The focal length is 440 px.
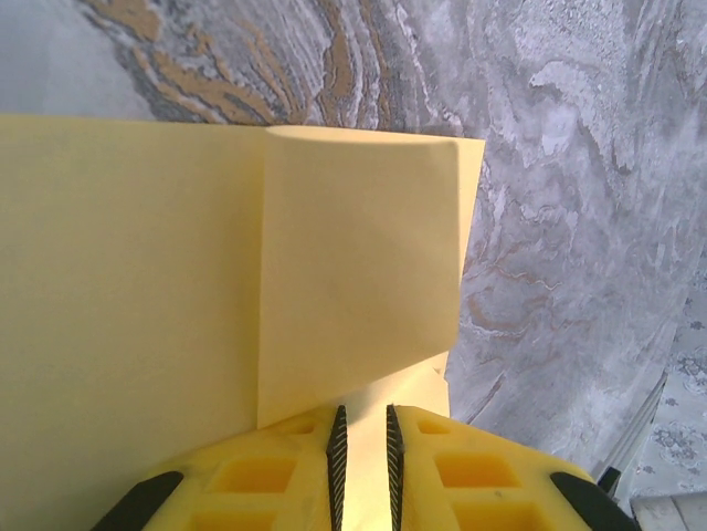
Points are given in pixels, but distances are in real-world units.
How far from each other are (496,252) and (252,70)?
0.090 m

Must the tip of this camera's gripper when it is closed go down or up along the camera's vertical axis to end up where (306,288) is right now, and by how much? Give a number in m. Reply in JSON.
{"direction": "up", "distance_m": 0.031}

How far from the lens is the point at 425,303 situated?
105 millimetres

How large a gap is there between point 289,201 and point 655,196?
0.260 meters

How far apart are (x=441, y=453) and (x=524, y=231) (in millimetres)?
88

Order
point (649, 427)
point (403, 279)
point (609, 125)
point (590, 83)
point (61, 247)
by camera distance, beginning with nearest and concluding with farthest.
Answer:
point (61, 247) → point (403, 279) → point (590, 83) → point (609, 125) → point (649, 427)

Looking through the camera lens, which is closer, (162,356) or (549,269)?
(162,356)

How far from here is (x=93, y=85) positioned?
48mm

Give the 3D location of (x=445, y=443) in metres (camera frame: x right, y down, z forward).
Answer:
(0.014, 0.029, 0.071)

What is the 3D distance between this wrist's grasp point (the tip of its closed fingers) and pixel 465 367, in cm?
5.2

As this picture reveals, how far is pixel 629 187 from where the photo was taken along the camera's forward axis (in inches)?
8.13

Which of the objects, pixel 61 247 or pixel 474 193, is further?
pixel 474 193

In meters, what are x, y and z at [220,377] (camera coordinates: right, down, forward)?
(-0.022, 0.018, 0.069)

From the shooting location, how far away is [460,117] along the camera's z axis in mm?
97

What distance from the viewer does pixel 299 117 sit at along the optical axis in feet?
0.222

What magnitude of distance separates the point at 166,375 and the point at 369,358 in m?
0.044

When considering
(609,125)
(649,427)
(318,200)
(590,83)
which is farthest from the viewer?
(649,427)

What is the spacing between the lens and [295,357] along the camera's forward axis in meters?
0.079

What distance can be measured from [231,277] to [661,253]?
341 millimetres

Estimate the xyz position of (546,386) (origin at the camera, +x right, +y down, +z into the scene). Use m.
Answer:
(0.087, 0.056, 0.200)

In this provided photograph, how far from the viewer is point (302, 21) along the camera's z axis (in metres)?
0.063

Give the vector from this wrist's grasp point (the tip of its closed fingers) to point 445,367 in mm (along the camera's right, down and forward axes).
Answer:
(24, -6, 32)

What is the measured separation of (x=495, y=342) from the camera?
144 mm

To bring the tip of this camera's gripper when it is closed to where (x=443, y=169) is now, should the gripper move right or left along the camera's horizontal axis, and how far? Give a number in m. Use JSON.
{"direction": "right", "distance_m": 0.017}

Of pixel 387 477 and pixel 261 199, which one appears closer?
pixel 261 199

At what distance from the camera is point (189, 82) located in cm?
5.5

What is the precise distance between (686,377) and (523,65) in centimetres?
62.5
